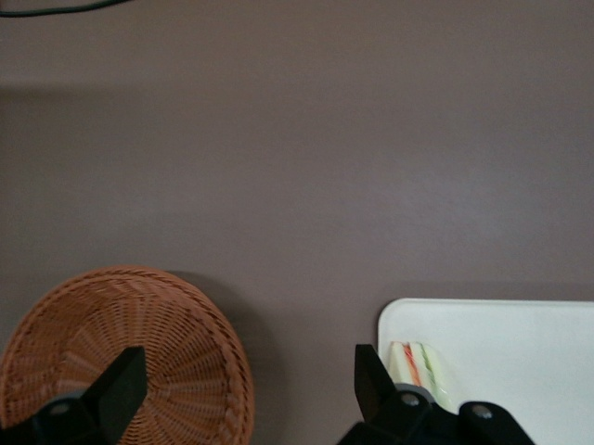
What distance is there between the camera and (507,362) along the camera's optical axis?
1.361 ft

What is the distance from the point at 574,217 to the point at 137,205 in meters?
0.536

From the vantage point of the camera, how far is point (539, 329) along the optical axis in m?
0.415

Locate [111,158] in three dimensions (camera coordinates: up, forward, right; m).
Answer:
(0.091, 0.468, -0.245)

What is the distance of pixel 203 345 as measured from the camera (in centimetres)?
42.9

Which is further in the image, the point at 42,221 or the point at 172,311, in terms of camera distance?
the point at 42,221

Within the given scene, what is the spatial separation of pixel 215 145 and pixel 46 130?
9.15 inches

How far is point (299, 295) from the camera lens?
0.438 metres

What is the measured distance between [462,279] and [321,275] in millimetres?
168

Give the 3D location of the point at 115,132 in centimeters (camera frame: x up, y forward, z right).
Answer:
(12.5, 47.1, -24.2)

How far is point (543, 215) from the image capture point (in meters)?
0.427

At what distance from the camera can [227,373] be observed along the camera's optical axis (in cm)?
41.6

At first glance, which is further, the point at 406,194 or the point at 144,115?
the point at 144,115

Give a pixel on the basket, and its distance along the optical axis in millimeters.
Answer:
[190,357], 427 millimeters

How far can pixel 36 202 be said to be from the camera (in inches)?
18.54

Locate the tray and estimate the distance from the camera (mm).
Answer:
(501,334), 418 mm

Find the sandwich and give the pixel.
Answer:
(418, 372)

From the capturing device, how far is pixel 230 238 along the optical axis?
449 millimetres

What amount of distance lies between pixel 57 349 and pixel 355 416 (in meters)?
0.371

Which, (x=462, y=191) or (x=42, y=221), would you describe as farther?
(x=42, y=221)
